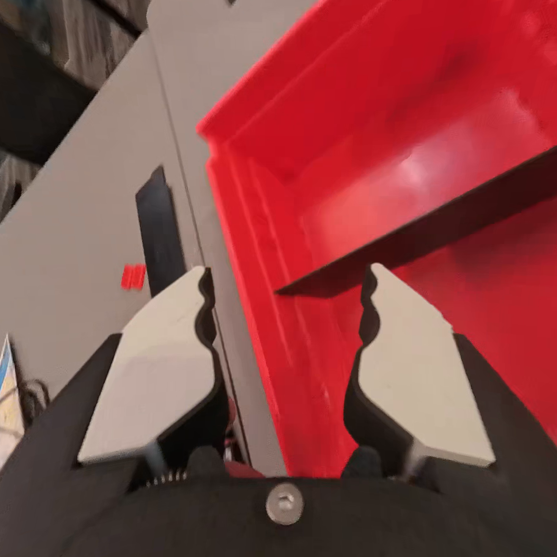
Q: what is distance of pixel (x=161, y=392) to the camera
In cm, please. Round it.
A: In this image, the depth of pixel (x=161, y=392) is roughly 7 cm.
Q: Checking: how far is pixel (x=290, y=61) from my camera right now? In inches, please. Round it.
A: In camera coordinates, pixel (x=290, y=61) has a depth of 8 in.
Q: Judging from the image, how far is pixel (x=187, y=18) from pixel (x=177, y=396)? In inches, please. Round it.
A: The segment joining pixel (x=187, y=18) and pixel (x=177, y=396) has a length of 23 in.
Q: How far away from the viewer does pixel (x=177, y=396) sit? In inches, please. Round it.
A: Pixel (x=177, y=396) appears at a camera distance of 3 in.
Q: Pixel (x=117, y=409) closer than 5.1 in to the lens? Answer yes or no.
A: yes
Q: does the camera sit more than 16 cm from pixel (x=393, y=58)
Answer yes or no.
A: yes
